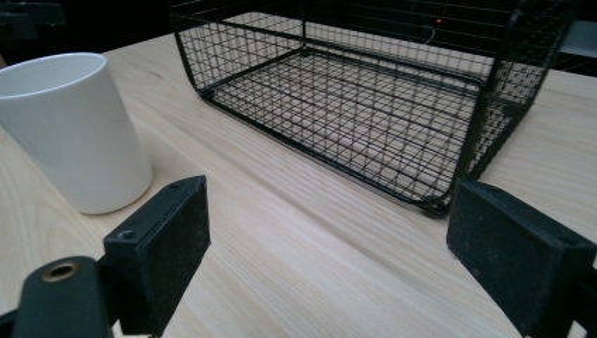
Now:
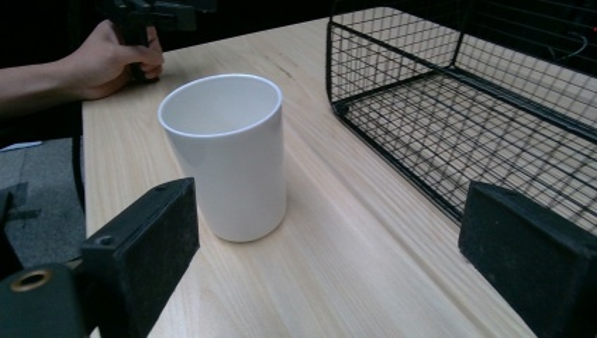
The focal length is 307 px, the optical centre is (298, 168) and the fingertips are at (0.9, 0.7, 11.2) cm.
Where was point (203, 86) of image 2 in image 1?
[32, 67]
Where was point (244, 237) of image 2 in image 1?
[108, 205]
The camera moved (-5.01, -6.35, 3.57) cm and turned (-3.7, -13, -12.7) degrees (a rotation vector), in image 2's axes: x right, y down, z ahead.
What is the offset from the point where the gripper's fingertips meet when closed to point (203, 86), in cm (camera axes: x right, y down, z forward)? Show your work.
Match in image 1: (32, 67)
Lens distortion: small
With the camera's turn undone = (32, 67) rotated by (3.7, 13, 12.7) degrees = (156, 18)
Parallax in y = 18 - 86 = -68 px
Pixels from centre = 18 - 168 = -150 px
Depth = (focal length × move down - pixels from centre × move ahead) / parallax = (307 × (-6.35) - (-150) × 3.57) / (-68) = (-1949.45 - (-535.5)) / (-68) = -1413.95 / (-68) = 20.8 cm
Right of the camera = (x - centre x) × depth / focal length = (203 - 298) × 20.8 / 307 = -6.4 cm
Down from the camera = (y - centre y) × depth / focal length = (86 - 168) × 20.8 / 307 = -5.6 cm
From the fingertips = (right, down, depth) - fingertips = (-6.4, -5.6, 20.8) - (0.9, 0.7, 11.2) = (-7.3, -6.3, 9.6) cm
If I closed now, would that point be between the fingertips? no
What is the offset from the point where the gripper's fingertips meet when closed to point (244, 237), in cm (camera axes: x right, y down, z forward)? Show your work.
Match in image 1: (108, 205)
Lens distortion: small
With the camera's turn undone = (108, 205) rotated by (3.7, 13, 12.7) degrees = (193, 151)
Parallax in y = 151 - 237 = -86 px
Pixels from centre = 151 - 168 = -17 px
Depth = (focal length × move down - pixels from centre × move ahead) / parallax = (307 × (-6.35) - (-17) × 3.57) / (-86) = (-1949.45 - (-60.69)) / (-86) = -1888.76 / (-86) = 22.0 cm
Right of the camera = (x - centre x) × depth / focal length = (244 - 298) × 22.0 / 307 = -3.9 cm
Down from the camera = (y - centre y) × depth / focal length = (237 - 168) × 22.0 / 307 = 4.9 cm
From the fingertips = (right, down, depth) - fingertips = (-3.9, 4.9, 22.0) - (0.9, 0.7, 11.2) = (-4.8, 4.2, 10.8) cm
If I closed now, would that point be between the fingertips? no
